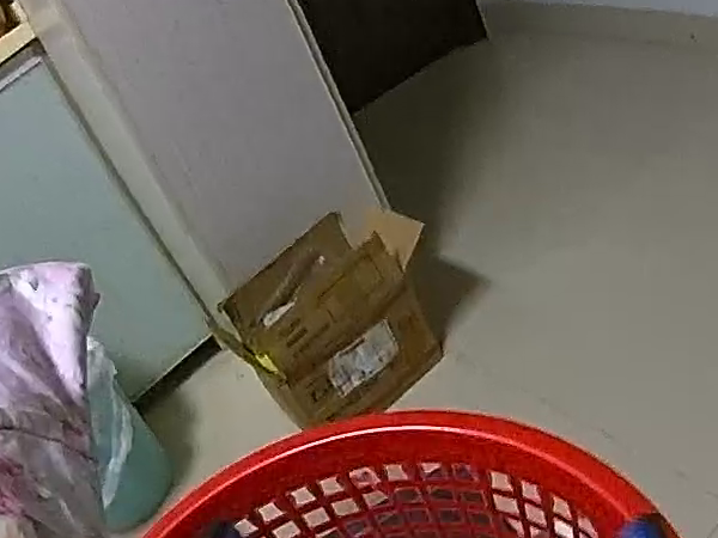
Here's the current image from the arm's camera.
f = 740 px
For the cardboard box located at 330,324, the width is 28.1 centimetres.
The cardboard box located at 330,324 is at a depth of 108.8 centimetres.
